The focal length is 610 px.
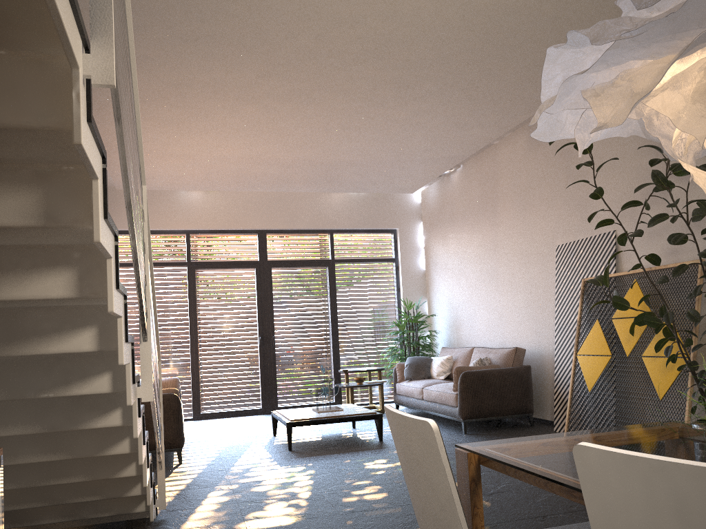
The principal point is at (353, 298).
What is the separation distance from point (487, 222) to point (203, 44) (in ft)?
15.5

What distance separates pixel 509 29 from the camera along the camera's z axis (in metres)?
4.67

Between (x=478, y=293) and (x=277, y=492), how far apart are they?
191 inches

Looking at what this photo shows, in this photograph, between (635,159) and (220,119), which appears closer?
(635,159)

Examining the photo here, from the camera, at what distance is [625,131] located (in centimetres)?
202

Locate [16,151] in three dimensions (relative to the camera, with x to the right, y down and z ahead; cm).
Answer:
(-84, -36, 151)

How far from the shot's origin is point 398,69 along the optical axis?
208 inches

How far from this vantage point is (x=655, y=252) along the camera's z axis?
17.6ft

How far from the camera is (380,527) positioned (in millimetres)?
3619

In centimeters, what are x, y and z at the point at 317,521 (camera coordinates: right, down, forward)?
(-22, 139, 379)

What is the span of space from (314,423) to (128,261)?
452 cm

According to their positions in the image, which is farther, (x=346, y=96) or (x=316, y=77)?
(x=346, y=96)

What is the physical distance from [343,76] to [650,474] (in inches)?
194

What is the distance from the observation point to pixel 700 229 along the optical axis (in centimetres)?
490

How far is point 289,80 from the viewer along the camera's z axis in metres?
5.38

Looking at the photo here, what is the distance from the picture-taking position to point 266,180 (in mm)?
8676

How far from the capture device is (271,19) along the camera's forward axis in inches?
171

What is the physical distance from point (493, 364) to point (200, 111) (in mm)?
4188

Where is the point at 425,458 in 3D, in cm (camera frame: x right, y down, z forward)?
(19, 42, 160)

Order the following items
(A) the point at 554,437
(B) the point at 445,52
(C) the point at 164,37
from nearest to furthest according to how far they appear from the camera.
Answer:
(A) the point at 554,437 < (C) the point at 164,37 < (B) the point at 445,52

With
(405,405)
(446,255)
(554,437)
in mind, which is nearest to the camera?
(554,437)

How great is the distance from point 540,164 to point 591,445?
6.39m

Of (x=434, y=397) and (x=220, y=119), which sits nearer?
(x=220, y=119)
